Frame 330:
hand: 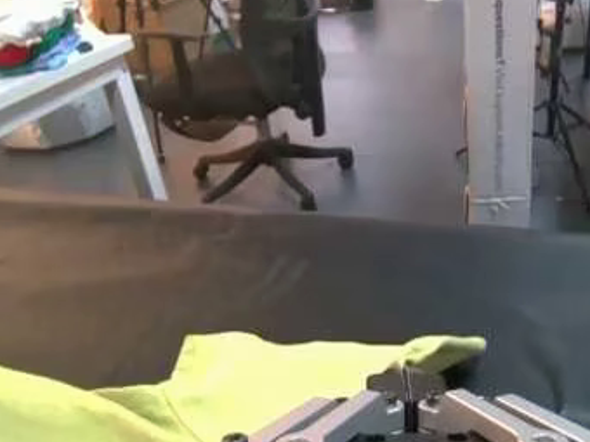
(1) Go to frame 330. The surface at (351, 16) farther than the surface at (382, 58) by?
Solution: About 0.98 meters.
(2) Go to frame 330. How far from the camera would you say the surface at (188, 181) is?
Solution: About 2.37 meters.
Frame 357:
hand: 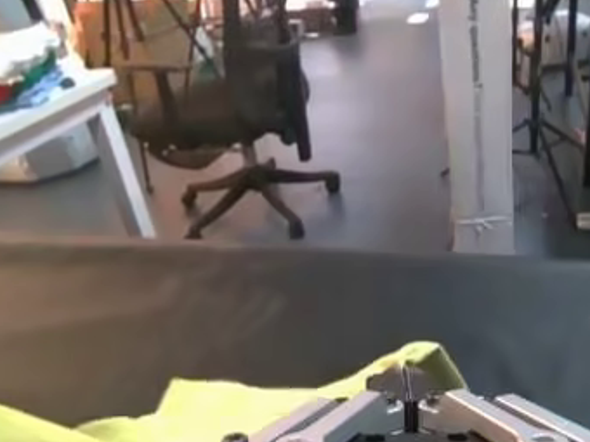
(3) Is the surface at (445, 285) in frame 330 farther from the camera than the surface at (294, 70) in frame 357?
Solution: No.
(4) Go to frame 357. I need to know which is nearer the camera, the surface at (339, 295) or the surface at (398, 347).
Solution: The surface at (398, 347).
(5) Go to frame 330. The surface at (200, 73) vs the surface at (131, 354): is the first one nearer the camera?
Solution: No.
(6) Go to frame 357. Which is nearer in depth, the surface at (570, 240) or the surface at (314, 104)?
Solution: The surface at (570, 240).
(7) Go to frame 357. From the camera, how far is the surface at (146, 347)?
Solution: About 0.38 meters.
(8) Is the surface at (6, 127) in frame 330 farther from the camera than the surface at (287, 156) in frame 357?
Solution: No.
